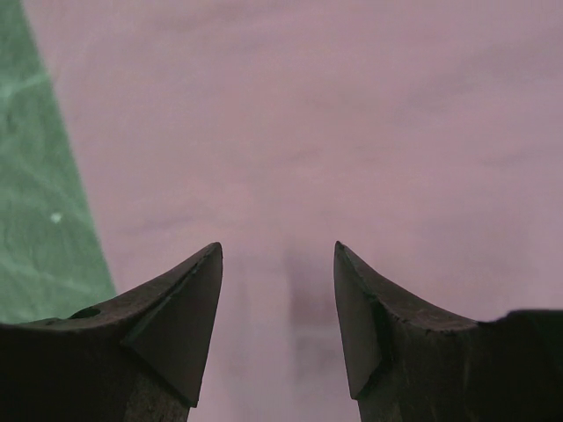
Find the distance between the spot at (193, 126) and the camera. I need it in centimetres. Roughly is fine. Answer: 22 cm
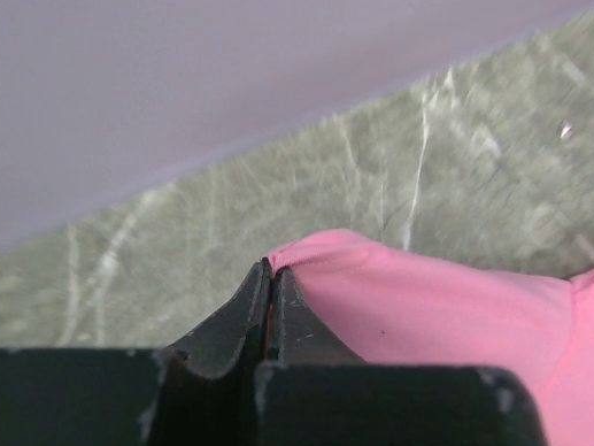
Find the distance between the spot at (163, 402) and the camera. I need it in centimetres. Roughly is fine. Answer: 4 cm
